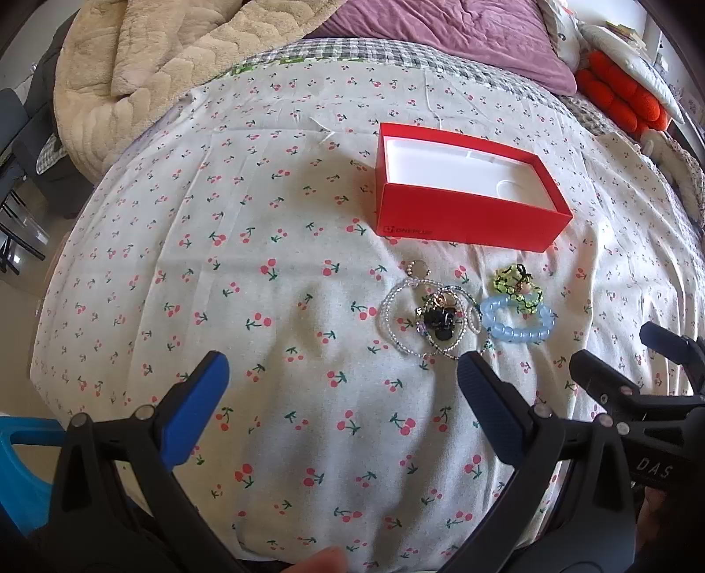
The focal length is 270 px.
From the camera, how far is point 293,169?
0.832 ft

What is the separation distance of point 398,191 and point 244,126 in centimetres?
23.8

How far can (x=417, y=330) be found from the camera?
18.6cm

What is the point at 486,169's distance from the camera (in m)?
0.22

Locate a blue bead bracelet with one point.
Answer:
(518, 334)

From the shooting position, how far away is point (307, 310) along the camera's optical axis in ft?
0.62

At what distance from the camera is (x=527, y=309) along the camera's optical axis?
0.19 metres

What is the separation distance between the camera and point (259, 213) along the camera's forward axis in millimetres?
231

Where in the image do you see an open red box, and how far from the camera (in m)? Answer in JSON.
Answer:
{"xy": [463, 216], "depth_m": 0.194}

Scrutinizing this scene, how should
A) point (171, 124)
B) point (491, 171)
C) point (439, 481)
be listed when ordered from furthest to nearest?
point (171, 124)
point (491, 171)
point (439, 481)

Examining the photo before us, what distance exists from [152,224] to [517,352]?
0.37 m

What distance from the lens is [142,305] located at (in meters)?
0.20

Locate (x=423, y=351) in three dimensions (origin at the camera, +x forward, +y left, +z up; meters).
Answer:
(0.178, -0.057, -0.052)

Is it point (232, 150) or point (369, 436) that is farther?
point (232, 150)

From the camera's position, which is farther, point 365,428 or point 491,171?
point 491,171

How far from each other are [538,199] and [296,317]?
0.806 ft

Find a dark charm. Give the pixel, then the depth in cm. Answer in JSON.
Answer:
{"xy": [434, 324], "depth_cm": 18.7}

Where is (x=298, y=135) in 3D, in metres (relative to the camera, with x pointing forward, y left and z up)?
(0.286, 0.050, 0.166)

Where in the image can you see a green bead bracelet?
(513, 282)

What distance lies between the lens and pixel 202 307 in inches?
7.48

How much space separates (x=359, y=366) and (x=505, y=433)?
0.377ft

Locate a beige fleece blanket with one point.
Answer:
[176, 57]
